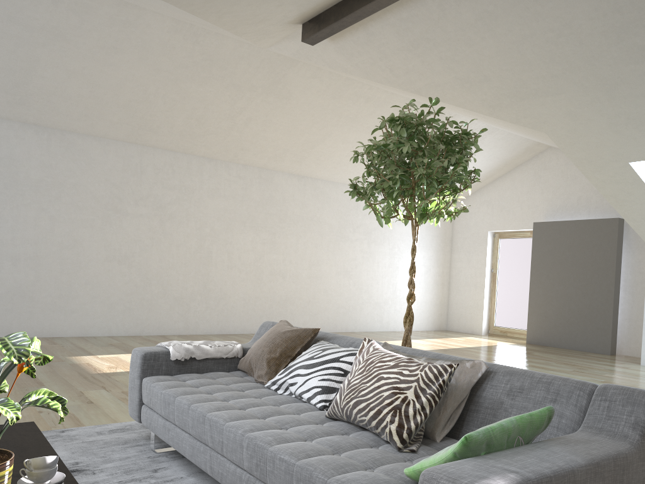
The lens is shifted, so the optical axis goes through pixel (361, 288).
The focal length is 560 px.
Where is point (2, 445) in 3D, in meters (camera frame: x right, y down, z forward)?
(-1.29, 0.56, 2.01)

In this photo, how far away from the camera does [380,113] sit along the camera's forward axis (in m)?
8.40

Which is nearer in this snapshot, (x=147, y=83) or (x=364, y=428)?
(x=364, y=428)

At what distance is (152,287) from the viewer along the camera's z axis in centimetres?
829

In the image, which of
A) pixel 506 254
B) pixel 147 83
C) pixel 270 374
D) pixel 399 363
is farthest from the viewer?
pixel 506 254

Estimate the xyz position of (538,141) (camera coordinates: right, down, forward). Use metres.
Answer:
(3.12, -2.59, 9.85)

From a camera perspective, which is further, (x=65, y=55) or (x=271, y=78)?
(x=271, y=78)

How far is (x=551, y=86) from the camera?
18.2 feet

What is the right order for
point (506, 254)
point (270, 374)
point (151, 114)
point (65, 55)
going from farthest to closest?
point (506, 254) → point (151, 114) → point (65, 55) → point (270, 374)

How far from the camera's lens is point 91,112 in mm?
7224

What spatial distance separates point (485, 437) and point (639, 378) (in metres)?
6.08

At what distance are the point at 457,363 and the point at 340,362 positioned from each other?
25.2 inches

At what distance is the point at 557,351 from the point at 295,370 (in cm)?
739

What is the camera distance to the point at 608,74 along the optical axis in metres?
5.14

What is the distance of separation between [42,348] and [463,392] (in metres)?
5.92

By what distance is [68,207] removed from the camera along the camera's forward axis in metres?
7.54

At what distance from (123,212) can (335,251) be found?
12.4 ft

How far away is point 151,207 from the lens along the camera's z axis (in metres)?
8.23

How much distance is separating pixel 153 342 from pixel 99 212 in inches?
78.7

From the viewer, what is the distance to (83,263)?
7.69 meters

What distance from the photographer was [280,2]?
16.1 feet

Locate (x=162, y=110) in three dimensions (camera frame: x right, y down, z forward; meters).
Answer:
(-2.65, -2.36, 7.44)

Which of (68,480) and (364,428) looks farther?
(364,428)
